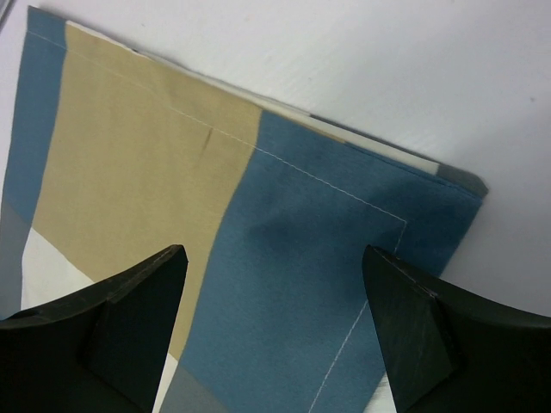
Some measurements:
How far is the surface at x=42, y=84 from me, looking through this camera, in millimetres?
About 293 millimetres.

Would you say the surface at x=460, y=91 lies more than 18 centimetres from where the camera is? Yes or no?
No.

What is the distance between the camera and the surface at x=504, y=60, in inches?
About 4.8 inches.

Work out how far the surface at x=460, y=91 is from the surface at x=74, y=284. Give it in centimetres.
About 30.6 centimetres.

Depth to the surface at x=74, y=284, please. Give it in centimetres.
About 28.4 centimetres.

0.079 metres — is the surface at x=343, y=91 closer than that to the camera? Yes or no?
No.

